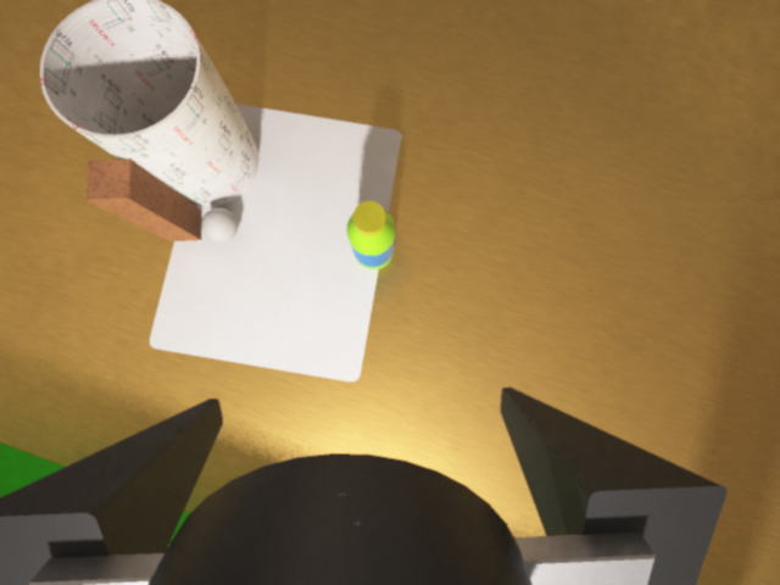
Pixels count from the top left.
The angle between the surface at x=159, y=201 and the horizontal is 90 degrees.
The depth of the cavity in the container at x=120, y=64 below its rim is 6.5 inches.
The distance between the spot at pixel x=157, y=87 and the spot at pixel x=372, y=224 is 11.9 inches.
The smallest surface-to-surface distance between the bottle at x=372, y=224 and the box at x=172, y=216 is 7.4 inches.
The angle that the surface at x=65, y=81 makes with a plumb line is 0 degrees.
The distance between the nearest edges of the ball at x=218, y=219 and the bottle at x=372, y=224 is 5.5 inches.
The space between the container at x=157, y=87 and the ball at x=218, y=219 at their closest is 0.5 inches.
